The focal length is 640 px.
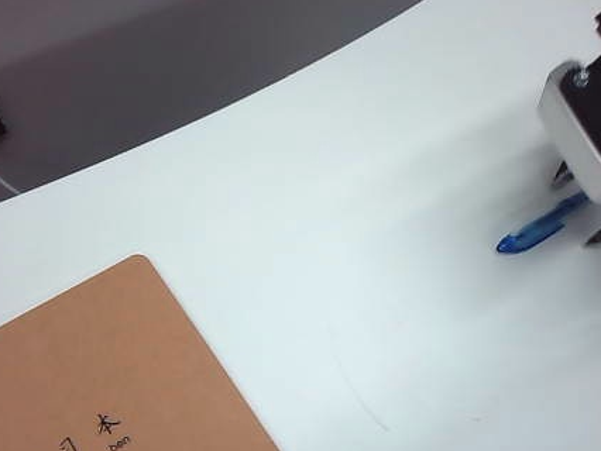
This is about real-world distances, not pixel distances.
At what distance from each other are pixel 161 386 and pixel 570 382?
0.237 meters

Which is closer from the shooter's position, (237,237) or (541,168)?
(237,237)

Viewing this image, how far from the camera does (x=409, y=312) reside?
1.258 feet

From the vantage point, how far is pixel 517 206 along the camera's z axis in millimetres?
424

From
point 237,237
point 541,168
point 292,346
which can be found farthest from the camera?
point 541,168

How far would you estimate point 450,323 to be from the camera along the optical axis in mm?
381

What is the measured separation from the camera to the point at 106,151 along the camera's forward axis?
96.0 centimetres

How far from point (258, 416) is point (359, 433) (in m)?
0.056

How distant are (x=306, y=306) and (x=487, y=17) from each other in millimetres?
279

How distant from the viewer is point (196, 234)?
39.9cm

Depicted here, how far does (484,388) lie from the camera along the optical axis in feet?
1.192

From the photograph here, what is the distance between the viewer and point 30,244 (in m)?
0.389

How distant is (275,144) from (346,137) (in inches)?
1.91

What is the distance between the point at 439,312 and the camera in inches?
15.14

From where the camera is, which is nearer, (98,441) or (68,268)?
(98,441)

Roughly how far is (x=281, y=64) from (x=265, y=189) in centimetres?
64.7

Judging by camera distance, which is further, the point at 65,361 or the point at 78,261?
the point at 78,261

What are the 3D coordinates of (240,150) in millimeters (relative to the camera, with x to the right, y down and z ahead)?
(-40, -50, 431)

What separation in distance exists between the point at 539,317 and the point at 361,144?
0.534ft

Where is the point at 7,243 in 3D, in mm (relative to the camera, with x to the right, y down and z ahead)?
(-173, 11, 389)

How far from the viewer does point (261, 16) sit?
3.020 feet

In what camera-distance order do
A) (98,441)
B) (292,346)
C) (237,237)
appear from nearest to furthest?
1. (98,441)
2. (292,346)
3. (237,237)

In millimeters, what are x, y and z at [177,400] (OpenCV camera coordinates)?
(-68, 96, 349)
